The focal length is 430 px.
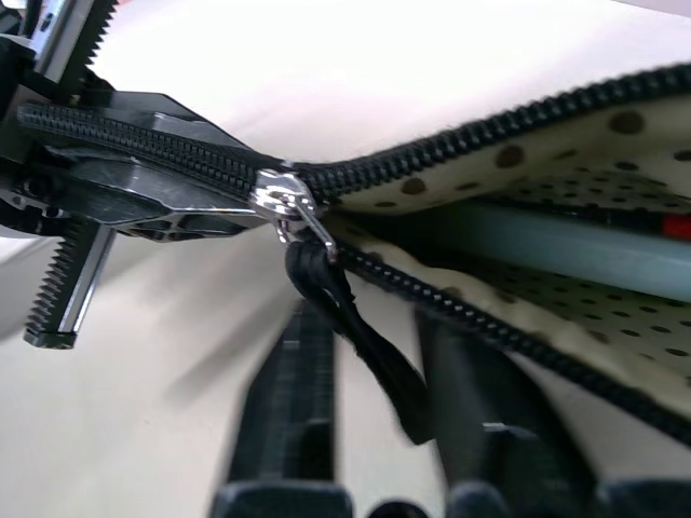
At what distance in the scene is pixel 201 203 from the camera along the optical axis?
8.4 cm

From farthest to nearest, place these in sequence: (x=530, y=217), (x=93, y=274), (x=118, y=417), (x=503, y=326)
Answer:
1. (x=118, y=417)
2. (x=93, y=274)
3. (x=530, y=217)
4. (x=503, y=326)

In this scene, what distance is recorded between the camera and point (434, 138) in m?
0.062

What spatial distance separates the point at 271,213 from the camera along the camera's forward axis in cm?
7.3

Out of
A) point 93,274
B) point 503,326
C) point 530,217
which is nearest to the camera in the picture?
point 503,326

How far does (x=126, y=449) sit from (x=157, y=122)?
5.30 inches

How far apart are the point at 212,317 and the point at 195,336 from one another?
0.035ft

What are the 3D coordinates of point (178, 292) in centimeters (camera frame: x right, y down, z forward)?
(-7.8, 1.6, 20.5)

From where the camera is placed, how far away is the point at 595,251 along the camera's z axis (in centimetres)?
9.1

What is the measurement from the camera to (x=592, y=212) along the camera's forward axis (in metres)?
0.095

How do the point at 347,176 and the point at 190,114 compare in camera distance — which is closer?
the point at 347,176

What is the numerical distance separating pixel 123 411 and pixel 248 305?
69 mm

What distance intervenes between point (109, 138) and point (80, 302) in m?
0.060

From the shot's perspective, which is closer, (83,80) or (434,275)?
(434,275)

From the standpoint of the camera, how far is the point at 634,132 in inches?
2.38

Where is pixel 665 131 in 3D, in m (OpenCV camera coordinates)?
(0.046, -0.018, 0.060)

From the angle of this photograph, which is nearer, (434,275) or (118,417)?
(434,275)

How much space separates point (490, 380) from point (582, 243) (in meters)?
0.046

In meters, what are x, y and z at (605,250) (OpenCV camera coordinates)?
(0.058, -0.002, 0.092)

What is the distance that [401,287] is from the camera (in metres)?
0.067

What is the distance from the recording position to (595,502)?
0.173 feet

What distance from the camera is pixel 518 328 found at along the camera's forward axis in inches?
2.53
